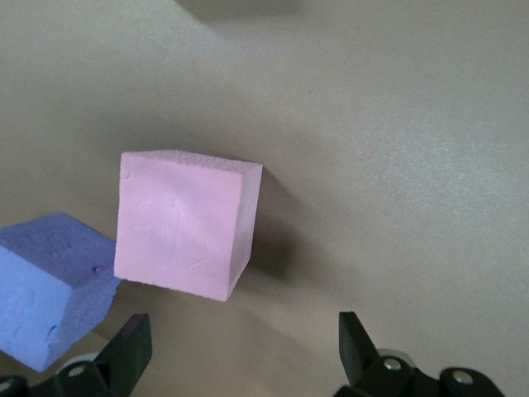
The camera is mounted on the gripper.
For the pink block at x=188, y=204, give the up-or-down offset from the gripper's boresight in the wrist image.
up by 59 millimetres
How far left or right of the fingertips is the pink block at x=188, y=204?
left by 25 millimetres
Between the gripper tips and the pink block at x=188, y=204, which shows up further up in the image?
the pink block at x=188, y=204
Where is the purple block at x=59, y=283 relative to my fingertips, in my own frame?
left by 97 millimetres, up by 16 millimetres and forward by 5 millimetres
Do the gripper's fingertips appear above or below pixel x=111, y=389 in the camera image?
above
